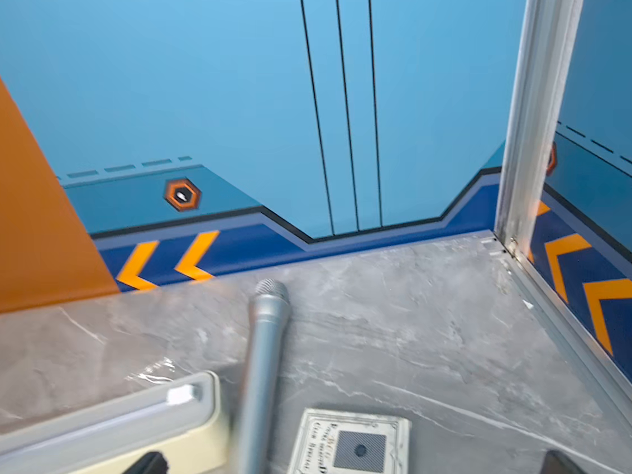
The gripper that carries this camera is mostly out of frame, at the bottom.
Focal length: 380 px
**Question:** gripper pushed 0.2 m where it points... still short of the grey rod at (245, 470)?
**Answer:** no

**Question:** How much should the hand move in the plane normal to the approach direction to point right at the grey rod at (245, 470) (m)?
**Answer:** The in-plane displacement from the gripper axis to the grey rod at (245, 470) amounts to 0.085 m left and 0.184 m down.

